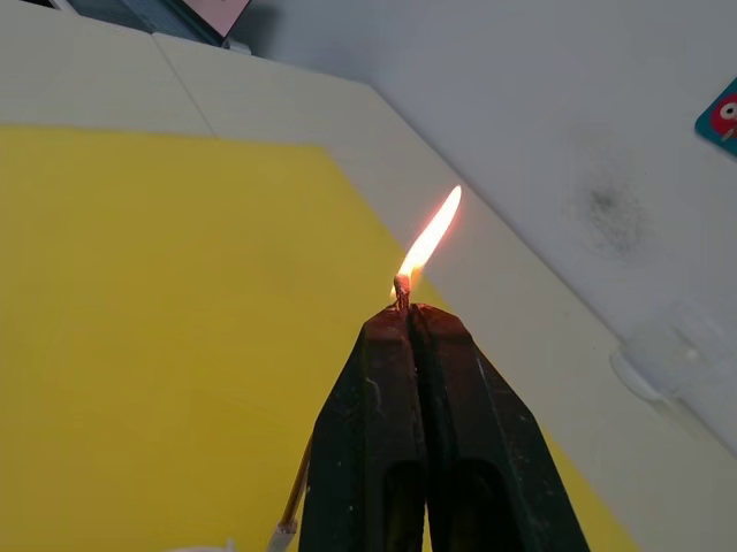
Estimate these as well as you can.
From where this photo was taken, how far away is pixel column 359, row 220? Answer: 43.9 centimeters
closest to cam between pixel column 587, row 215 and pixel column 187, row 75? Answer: pixel column 187, row 75
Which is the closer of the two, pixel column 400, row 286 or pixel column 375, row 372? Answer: pixel column 375, row 372
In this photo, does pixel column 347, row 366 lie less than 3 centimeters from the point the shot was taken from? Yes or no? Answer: no
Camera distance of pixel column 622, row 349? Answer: 50.7 centimeters
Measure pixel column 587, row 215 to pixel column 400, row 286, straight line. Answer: 57.0 centimeters
